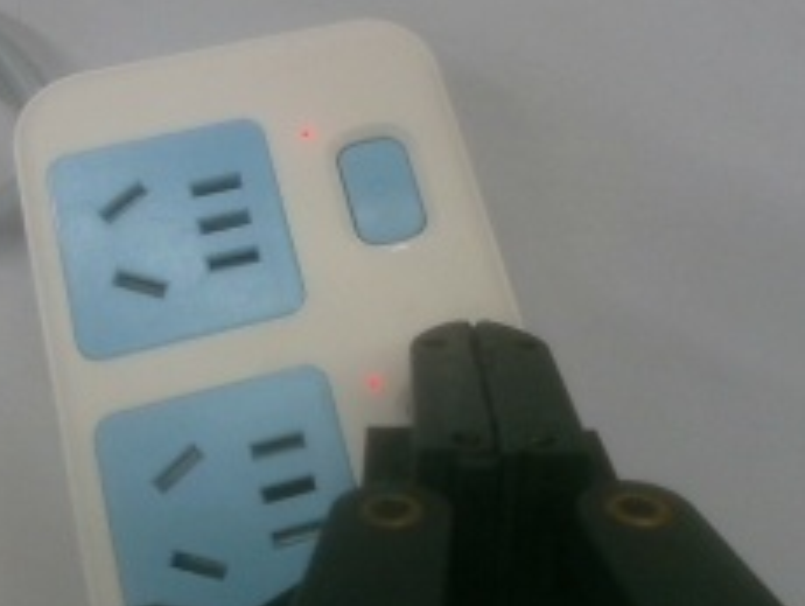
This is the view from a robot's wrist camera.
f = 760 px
(1) What would you say the width of the blue switch is in centimeters?
Solution: 1.1 centimeters wide.
(2) Figure out the length of the blue switch. Measure in centimeters.
Solution: Around 1.7 centimeters, longest side.
(3) What is the direct line distance between the power strip located at <260, 232> and the blue switch located at <383, 190> in centimeters?
Solution: 2.1 centimeters
